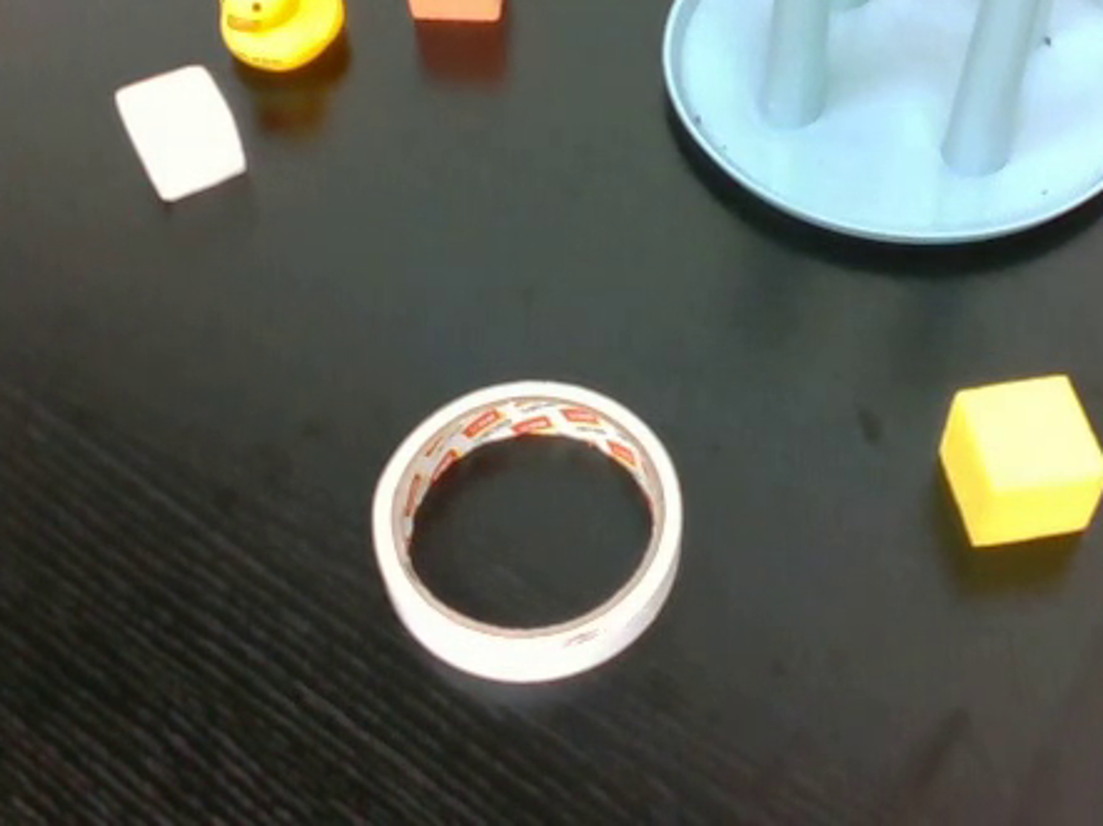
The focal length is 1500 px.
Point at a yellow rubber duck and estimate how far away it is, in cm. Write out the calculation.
Location: (283, 13)
Edge pixels: (220, 11), (343, 11)
Apparent size = 343 − 220 = 123 px
Actual size ≈ 4.8 cm
Depth = focal length × actual size ÷ apparent size = 1500 × 4.8 ÷ 123 = 58.5 cm
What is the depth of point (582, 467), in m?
0.476
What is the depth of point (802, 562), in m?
0.453
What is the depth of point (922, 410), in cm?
48.8
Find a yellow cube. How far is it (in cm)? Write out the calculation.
Location: (1021, 452)
Edge pixels: (1011, 382), (1037, 537)
Apparent size = √((1037 − 1011)² + (537 − 382)²) = 157 px
Actual size ≈ 4.7 cm
Depth = focal length × actual size ÷ apparent size = 1500 × 4.7 ÷ 157 = 44.9 cm
